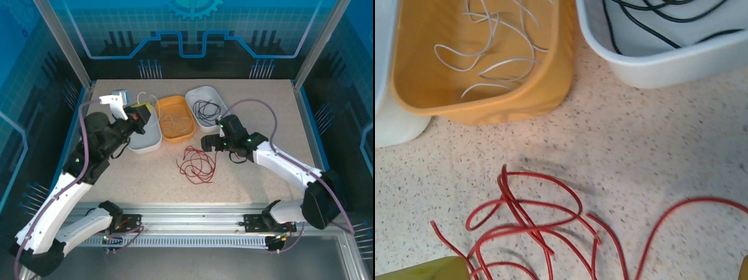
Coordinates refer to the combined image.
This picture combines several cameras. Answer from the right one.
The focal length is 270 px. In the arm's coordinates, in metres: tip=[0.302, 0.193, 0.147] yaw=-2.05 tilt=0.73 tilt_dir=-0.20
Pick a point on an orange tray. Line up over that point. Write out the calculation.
Orange tray: pixel (501, 104)
Where the gripper would land: (642, 251)
Offset right in the image: about -0.097 m
Offset up in the image: about 0.110 m
Image right, in the arm's axes = (cos(yaw), sin(yaw)) = (cos(-2.05), sin(-2.05)) = (-0.461, -0.887)
Image up, in the arm's axes = (-sin(yaw), cos(yaw)) = (0.887, -0.461)
Move = offset right * image right + offset up * image up = -0.097 * (-0.461, -0.887) + 0.110 * (0.887, -0.461) = (0.142, 0.035) m
Target = tip + move = (0.302, 0.193) + (0.142, 0.035) = (0.444, 0.228) m
Distance to move = sqrt(0.142^2 + 0.035^2) = 0.146 m
Already lined up (within 0.02 m)? 0.146 >= 0.02, so no
